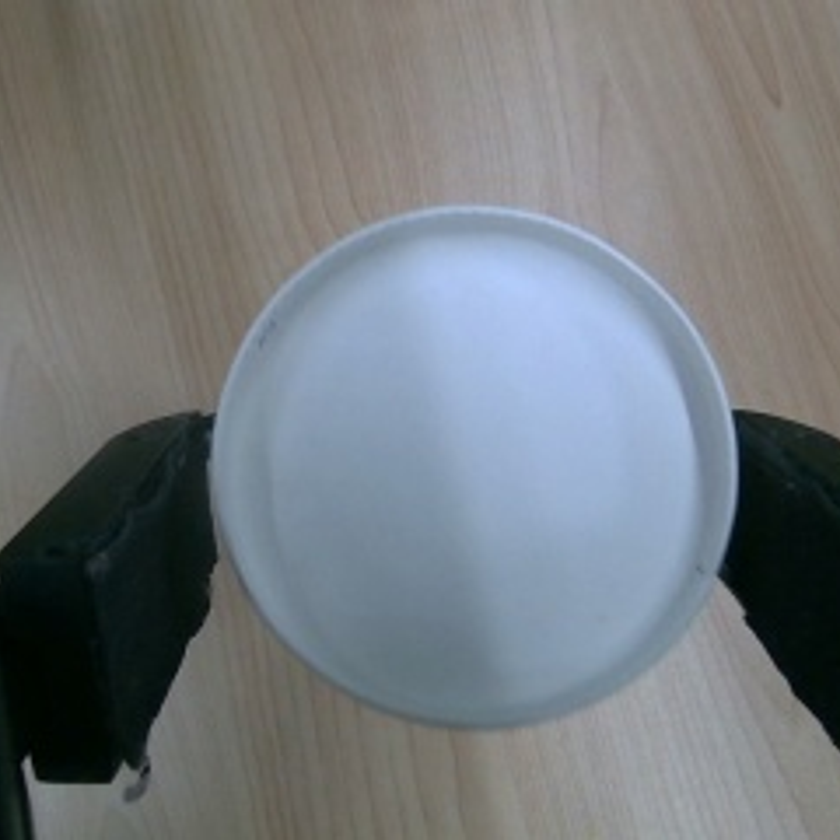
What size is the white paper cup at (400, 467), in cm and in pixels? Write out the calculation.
Actual size ≈ 5.9 cm
Edge pixels: (211, 467), (733, 467)
Apparent size = 733 − 211 = 522 px
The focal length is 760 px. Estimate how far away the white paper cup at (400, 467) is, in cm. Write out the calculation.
Depth = focal length × actual size / apparent size = 760 × 5.9 / 522 = 8.6 cm
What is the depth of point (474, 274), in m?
0.087
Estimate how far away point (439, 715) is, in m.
0.084
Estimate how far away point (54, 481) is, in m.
0.262
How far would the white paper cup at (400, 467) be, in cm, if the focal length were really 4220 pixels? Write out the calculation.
Depth = focal length × actual size / apparent size = 4220 × 5.9 / 522 = 47.7 cm
